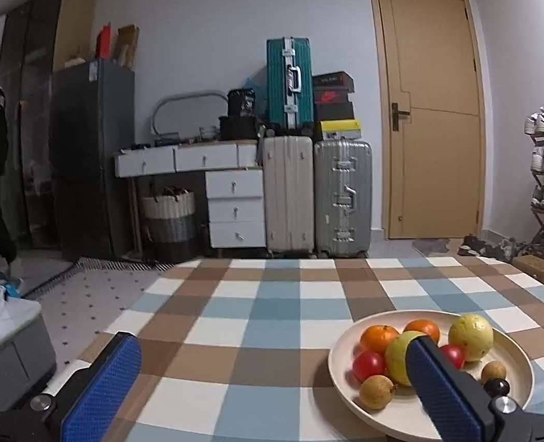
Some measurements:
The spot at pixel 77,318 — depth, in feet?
approximately 4.6 feet
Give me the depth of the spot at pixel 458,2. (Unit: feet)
approximately 7.0 feet
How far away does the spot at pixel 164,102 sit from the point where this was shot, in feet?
approximately 8.2 feet
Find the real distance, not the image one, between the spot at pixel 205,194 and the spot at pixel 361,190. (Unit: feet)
approximately 3.7 feet
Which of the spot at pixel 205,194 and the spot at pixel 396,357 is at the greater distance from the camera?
the spot at pixel 205,194
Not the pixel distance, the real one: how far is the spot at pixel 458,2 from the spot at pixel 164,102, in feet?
approximately 9.7 feet
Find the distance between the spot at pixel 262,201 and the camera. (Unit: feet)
approximately 7.0 feet
